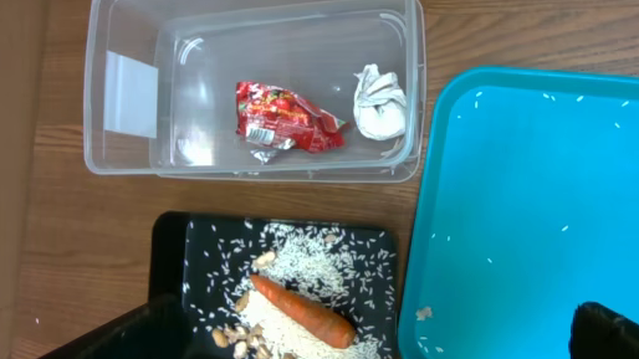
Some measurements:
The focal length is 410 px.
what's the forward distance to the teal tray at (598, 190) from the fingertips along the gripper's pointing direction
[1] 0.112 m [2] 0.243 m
[2]
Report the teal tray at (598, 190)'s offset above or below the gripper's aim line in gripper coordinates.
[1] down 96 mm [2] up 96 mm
[1]
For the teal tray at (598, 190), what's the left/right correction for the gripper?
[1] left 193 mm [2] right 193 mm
[2]
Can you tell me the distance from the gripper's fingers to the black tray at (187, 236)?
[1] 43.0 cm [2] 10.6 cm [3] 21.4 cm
[1]
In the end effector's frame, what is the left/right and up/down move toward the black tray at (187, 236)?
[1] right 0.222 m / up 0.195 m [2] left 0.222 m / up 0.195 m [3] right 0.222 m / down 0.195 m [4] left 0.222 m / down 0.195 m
[4]
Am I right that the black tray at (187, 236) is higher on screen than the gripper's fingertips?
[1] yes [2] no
[1]
